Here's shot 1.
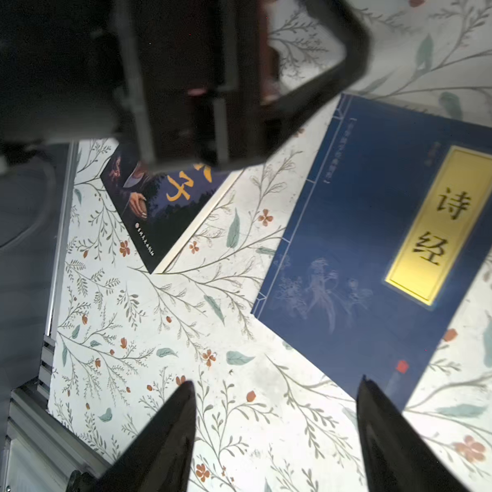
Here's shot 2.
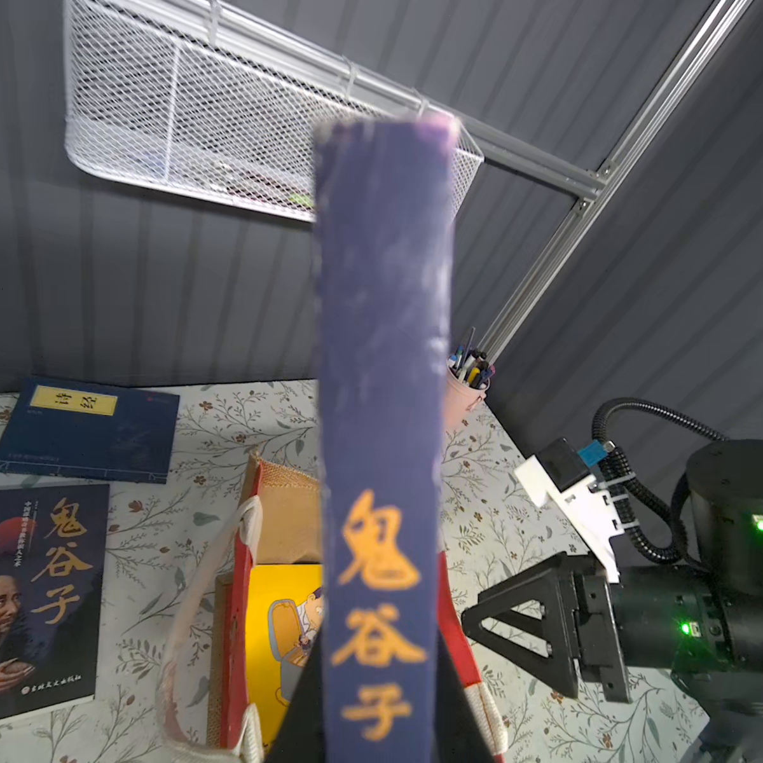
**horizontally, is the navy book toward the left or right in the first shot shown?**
Right.

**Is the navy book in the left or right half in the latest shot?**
Left.

